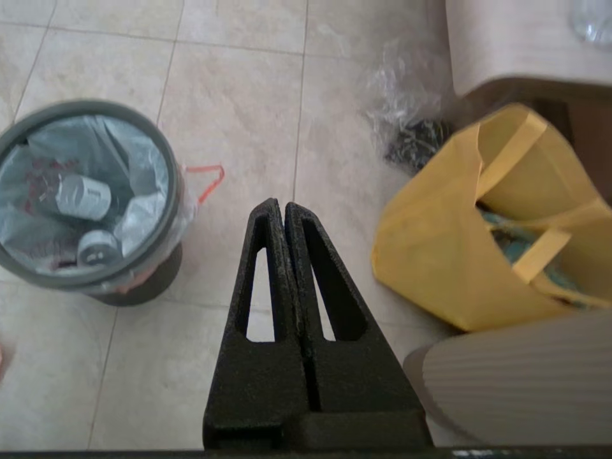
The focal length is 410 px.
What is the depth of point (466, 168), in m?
0.527
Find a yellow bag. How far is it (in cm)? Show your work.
Location: (505, 164)
Endpoints: (438, 316), (592, 184)
Apparent size = sqrt((592 - 438)**2 + (316 - 184)**2) = 203 px
Real size ~ 28.2 cm
Depth = focal length * real size / apparent size = 410 * 28.2 / 203 = 57.0 cm
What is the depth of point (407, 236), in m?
0.693
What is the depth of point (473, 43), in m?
0.505
